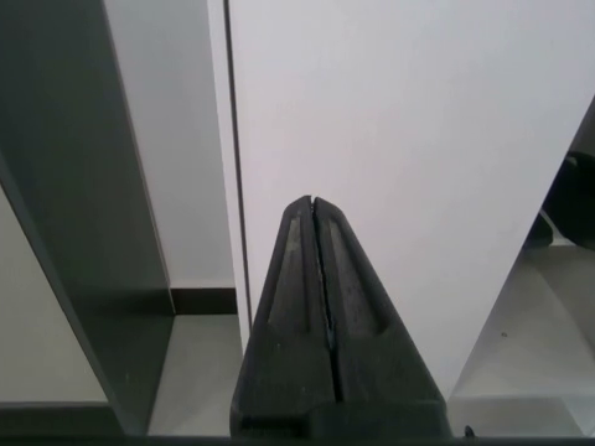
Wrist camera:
What distance separates the surface at (x=448, y=254) from the camera? (in metres) A rough figure will do.
0.38
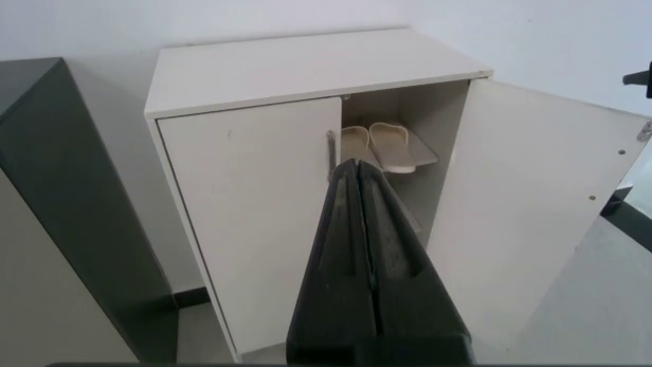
What distance separates the surface at (x=164, y=152) from the camera? (in metres) A rough figure will do.
0.47
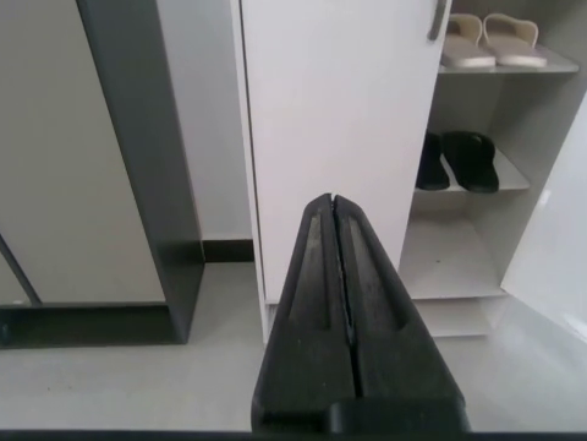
What distance separates the surface at (x=235, y=179) from the camera? (in metres) A rough figure will do.
0.93
